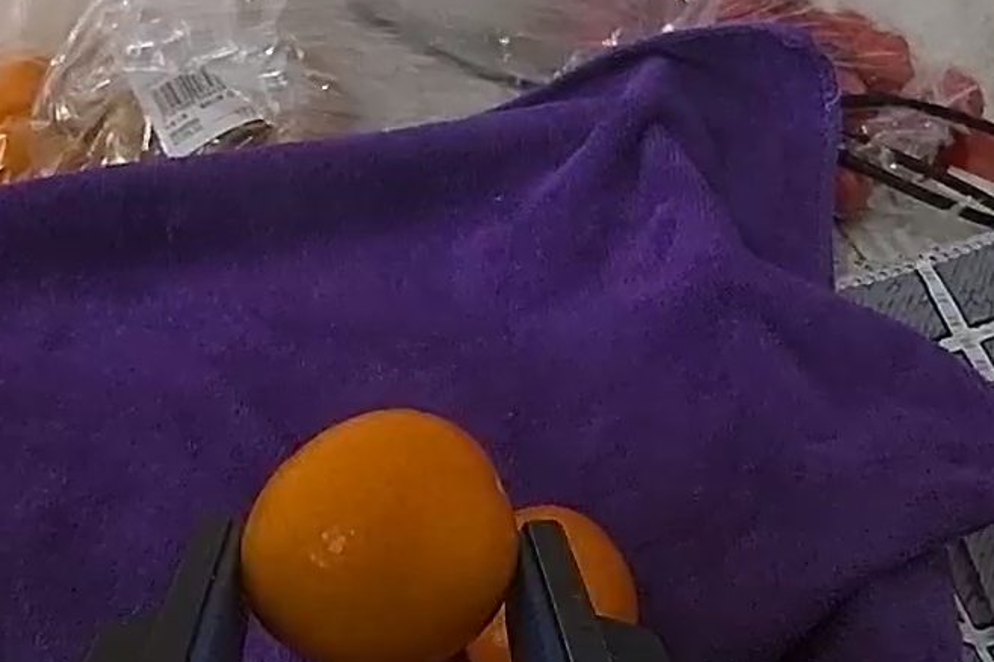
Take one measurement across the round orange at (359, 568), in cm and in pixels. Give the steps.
Physical span: about 3.4 cm
Opposite edges: (286, 642), (480, 448)
Span in the image = sqrt((480 - 286)^2 + (642 - 448)^2) = 274 px
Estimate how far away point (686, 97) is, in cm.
24.6
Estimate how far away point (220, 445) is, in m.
0.213
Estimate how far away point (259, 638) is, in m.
0.170
